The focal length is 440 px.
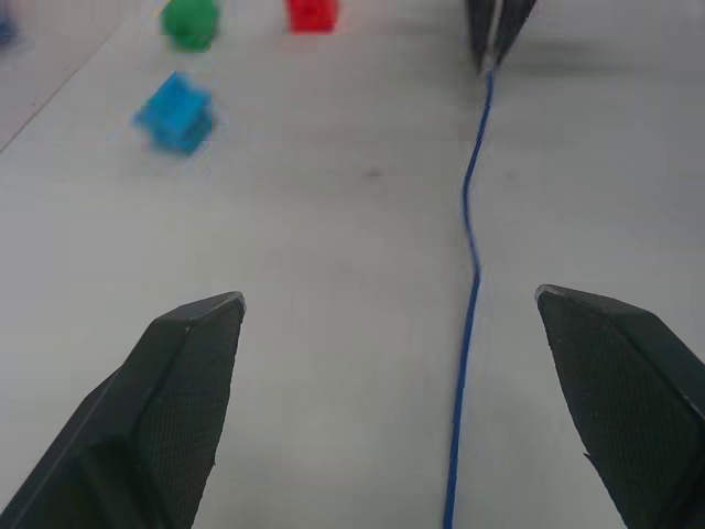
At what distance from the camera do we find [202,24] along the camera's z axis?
0.28 m

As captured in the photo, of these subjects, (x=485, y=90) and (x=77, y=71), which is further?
(x=77, y=71)

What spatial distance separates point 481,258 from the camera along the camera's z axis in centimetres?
17.5

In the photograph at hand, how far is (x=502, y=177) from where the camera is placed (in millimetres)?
197

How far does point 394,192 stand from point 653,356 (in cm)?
15.0

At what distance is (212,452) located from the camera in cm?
8.0

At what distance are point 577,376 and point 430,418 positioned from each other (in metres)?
0.07

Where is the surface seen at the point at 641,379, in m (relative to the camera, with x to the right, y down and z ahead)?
(0.045, 0.018, 0.066)

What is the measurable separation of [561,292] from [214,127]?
22.1cm

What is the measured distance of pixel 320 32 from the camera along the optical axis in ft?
0.95

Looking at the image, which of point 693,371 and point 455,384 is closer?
point 693,371

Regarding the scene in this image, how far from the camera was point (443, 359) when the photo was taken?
0.15 metres

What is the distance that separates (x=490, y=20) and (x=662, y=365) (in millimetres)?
184

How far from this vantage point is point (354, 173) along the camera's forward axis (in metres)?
0.22

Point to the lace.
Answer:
[470, 313]

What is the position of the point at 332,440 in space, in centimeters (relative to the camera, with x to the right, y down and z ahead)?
(-0.6, 5.7, 13.9)

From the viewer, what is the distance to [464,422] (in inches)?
5.52

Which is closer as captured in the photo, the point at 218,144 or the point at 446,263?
the point at 446,263
